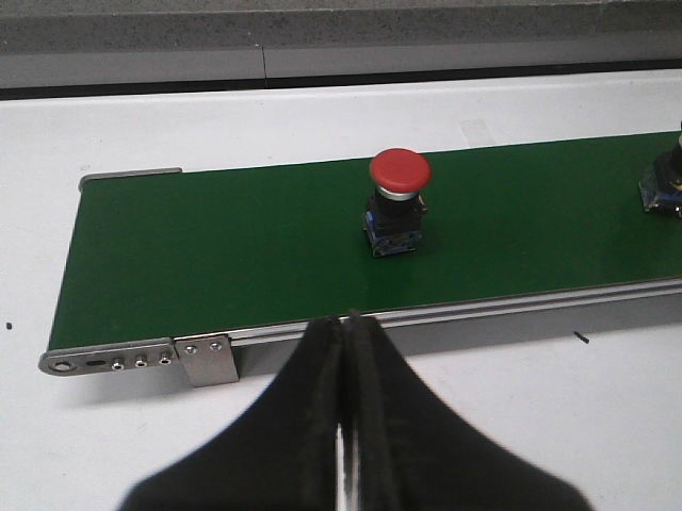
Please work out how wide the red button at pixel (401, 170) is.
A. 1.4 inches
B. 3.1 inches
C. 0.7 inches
A. 1.4 inches

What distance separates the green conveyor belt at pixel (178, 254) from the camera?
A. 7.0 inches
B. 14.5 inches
B. 14.5 inches

